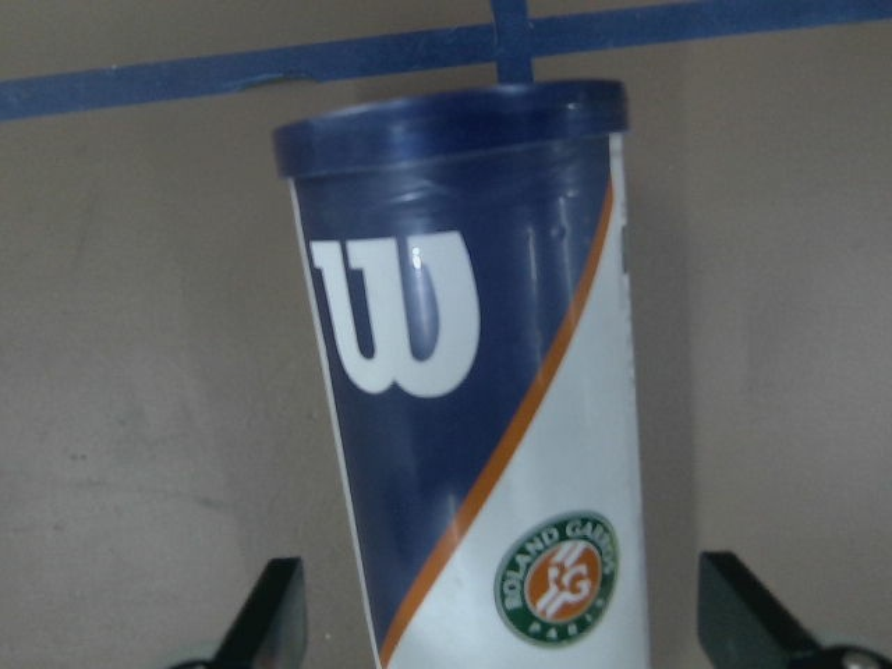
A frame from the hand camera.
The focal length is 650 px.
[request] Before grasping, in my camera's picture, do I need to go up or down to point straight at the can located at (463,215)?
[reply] up
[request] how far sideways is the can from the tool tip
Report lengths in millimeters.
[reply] left 9 millimetres
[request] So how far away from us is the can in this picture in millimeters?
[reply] 115 millimetres
